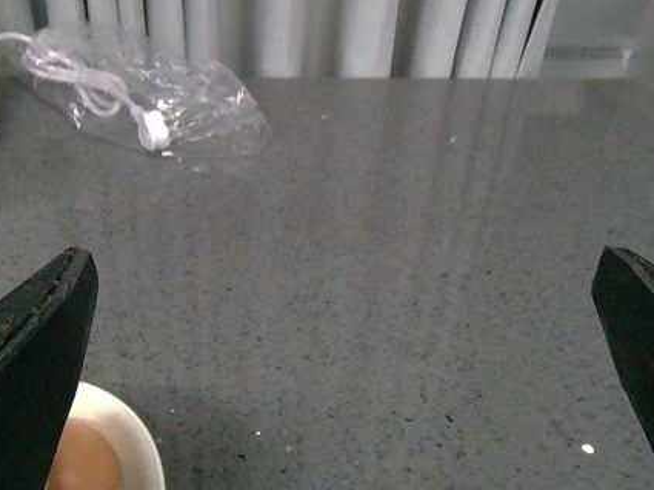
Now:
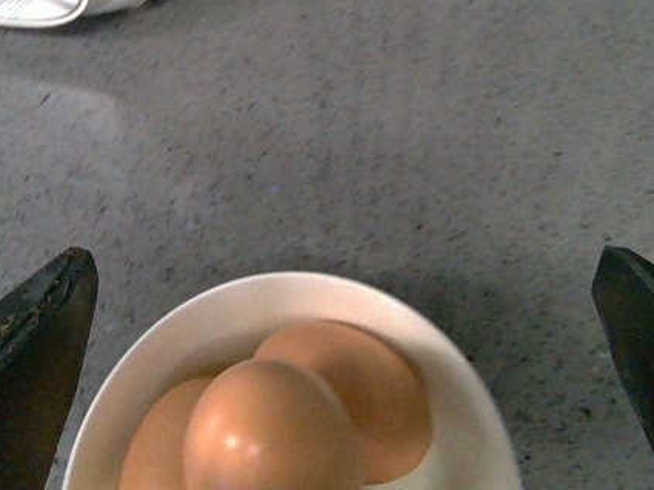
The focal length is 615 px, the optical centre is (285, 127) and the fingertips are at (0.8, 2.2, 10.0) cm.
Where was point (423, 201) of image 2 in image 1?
[129, 335]
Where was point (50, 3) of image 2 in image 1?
out of view
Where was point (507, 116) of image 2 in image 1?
[193, 269]
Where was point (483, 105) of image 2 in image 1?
[177, 263]
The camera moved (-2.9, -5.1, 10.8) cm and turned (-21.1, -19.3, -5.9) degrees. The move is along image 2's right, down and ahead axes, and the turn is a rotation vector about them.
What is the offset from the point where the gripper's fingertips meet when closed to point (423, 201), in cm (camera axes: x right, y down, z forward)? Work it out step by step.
Same point in image 1: (129, 335)
Lens distortion: small
With the camera's turn undone = (129, 335) rotated by (21.1, 19.3, 5.9) degrees = (336, 92)
Shift in y = 92 - 201 = -109 px
Pixels from centre = 92 - 127 = -35 px
Depth = (focal length × move down - pixels from centre × move ahead) / shift = (615 × (-5.1) - (-35) × 10.8) / (-109) = (-3136.5 - (-378)) / (-109) = -2758.5 / (-109) = 25.3 cm
Right of the camera = (x - centre x) × depth / focal length = (423 - 285) × 25.3 / 615 = 5.7 cm
Down from the camera = (y - centre y) × depth / focal length = (201 - 127) × 25.3 / 615 = 3.0 cm
From the fingertips = (right, down, depth) - fingertips = (5.7, 3.0, 25.3) - (0.8, 2.2, 10.0) = (4.9, 0.8, 15.3) cm
Between the fingers? no
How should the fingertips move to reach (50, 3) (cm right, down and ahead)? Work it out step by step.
Same point in image 1: out of view, so can't triangulate
Depth by eye ≈ 30.8 cm
Right of the camera ≈ -11.9 cm
Down from the camera ≈ -6.3 cm
From the fingertips = (right, down, depth) - fingertips = (-11.9, -6.3, 30.8) - (0.8, 2.2, 10.0) = (-12.7, -8.5, 20.8) cm
Between the fingers? no
